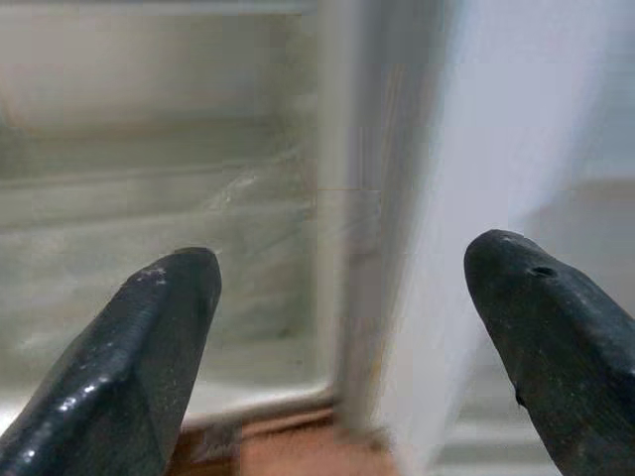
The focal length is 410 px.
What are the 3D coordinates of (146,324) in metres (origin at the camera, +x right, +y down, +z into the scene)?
(-0.027, 0.014, 0.063)

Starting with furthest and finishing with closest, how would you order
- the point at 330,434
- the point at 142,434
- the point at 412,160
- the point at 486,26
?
1. the point at 330,434
2. the point at 412,160
3. the point at 486,26
4. the point at 142,434

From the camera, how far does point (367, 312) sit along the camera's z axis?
1.313 ft

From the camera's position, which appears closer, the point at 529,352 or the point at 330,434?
the point at 529,352

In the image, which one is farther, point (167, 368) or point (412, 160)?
point (412, 160)

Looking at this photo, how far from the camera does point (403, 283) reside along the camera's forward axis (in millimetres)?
327

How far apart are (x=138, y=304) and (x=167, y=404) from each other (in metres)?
0.02

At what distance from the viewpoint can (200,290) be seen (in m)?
0.09

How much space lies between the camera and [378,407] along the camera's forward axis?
45.3 cm

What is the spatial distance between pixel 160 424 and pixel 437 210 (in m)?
0.24

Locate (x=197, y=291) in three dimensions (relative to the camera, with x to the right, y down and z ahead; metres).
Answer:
(-0.025, 0.011, 0.083)

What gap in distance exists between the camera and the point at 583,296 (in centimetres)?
6.7

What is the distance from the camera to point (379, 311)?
37.6 centimetres

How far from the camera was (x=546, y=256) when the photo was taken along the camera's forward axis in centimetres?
8.1

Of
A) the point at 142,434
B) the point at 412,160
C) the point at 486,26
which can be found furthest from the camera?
the point at 412,160

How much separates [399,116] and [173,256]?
0.25 meters

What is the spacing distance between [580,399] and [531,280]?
0.070ft

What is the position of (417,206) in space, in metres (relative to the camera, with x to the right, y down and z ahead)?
(0.071, -0.023, 0.296)

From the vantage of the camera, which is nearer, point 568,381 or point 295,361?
point 568,381

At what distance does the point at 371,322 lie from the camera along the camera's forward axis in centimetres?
39.7

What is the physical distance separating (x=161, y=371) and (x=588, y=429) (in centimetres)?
6.7

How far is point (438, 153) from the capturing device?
0.880 ft
